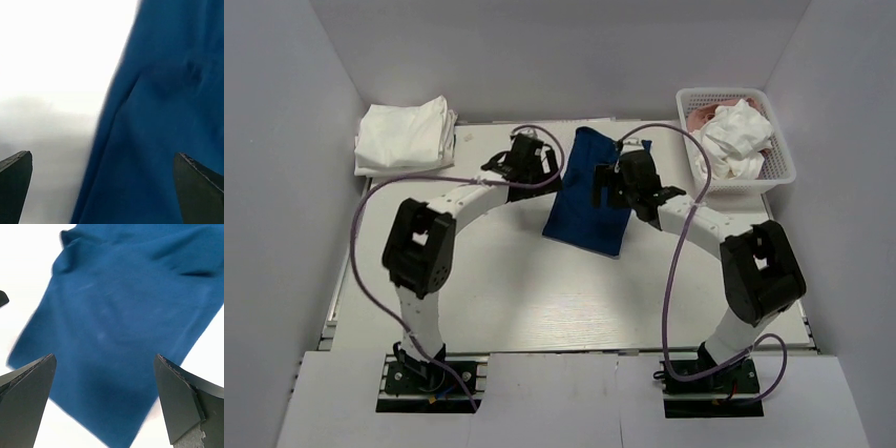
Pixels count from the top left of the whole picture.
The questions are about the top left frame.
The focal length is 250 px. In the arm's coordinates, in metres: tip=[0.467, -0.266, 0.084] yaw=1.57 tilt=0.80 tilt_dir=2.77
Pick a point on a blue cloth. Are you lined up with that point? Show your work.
Blue cloth: at (198, 127)
Going straight down, the gripper lands at: (76, 138)
Error right in the image ≈ 0.111 m
Error up in the image ≈ 0.006 m
Image right, in the arm's axes = (cos(yaw), sin(yaw)) = (cos(1.57), sin(1.57)) = (0.001, 1.000)
Image up, in the arm's axes = (-sin(yaw), cos(yaw)) = (-1.000, 0.001)
Move = error right * image right + error up * image up = 0.111 * (0.001, 1.000) + 0.006 * (-1.000, 0.001) = (-0.006, 0.111) m
Target = tip + move = (0.467, -0.266) + (-0.006, 0.111) = (0.461, -0.155) m
Distance to move = sqrt((-0.006)^2 + 0.111^2) = 0.111 m
Lined up (within 0.02 m)? 0.111 >= 0.02, so no
